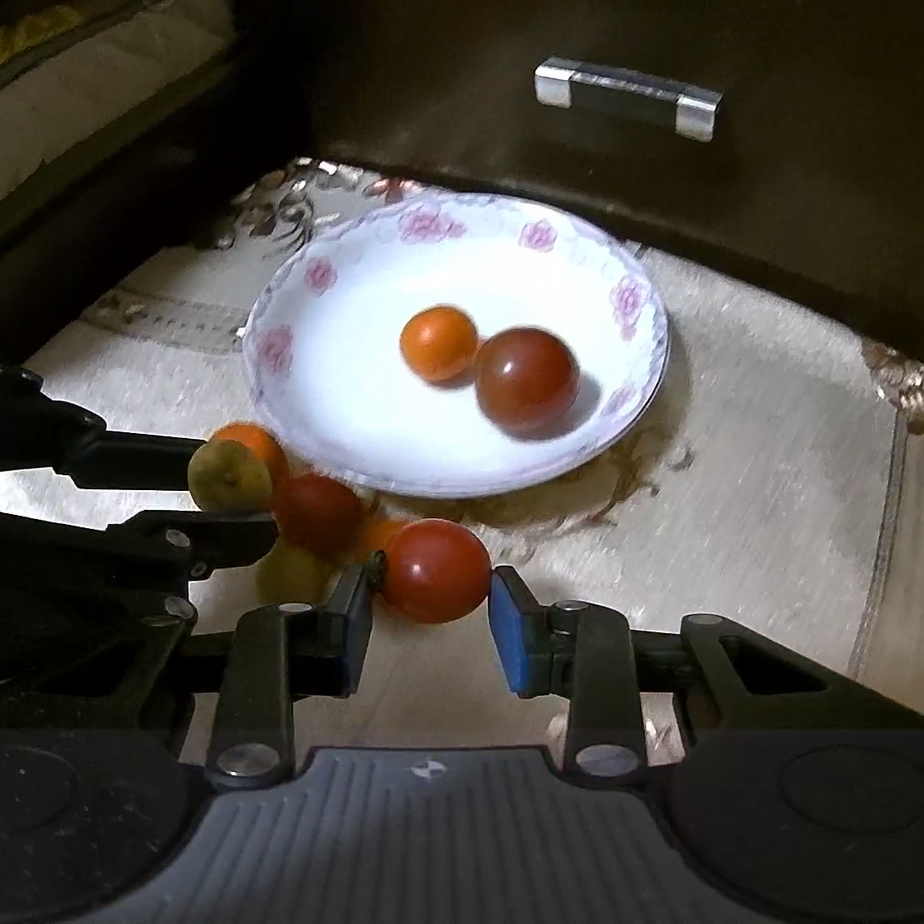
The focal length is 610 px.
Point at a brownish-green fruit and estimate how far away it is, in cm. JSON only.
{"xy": [227, 476], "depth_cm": 18.3}
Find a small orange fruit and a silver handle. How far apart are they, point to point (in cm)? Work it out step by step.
Small orange fruit: pixel (440, 344), depth ≈ 25.2 cm
Silver handle: pixel (628, 96), depth ≈ 24.5 cm
Difference across the image ≈ 15.0 cm
Depth difference = 25.2 - 24.5 = 0.7 cm
Total distance = √(difference across the image² + depth difference²) = √(15.0² + 0.7²) = 15.0 cm
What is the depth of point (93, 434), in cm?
16.2
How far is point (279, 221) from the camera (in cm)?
37.4
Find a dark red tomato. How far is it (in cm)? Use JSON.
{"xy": [529, 381], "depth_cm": 22.4}
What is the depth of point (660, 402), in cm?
25.8
